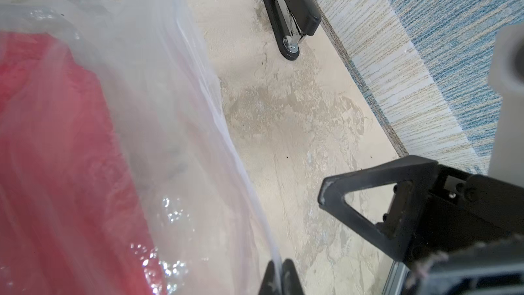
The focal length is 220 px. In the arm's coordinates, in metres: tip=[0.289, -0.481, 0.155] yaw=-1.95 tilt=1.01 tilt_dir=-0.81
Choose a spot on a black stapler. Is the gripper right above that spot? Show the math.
Black stapler: pixel (290, 7)
Spot straight below the gripper: (200, 257)
Error right in the image ~ 0.077 m
Error up in the image ~ 0.317 m
Image right, in the arm's axes = (cos(yaw), sin(yaw)) = (cos(-1.95), sin(-1.95)) = (-0.370, -0.929)
Image up, in the arm's axes = (-sin(yaw), cos(yaw)) = (0.929, -0.370)
Move = error right * image right + error up * image up = 0.077 * (-0.370, -0.929) + 0.317 * (0.929, -0.370) = (0.266, -0.189) m
Target = tip + move = (0.289, -0.481) + (0.266, -0.189) = (0.555, -0.670) m
Length of the move = sqrt(0.266**2 + (-0.189)**2) = 0.326 m
Lined up (within 0.02 m)? 0.326 >= 0.02, so no
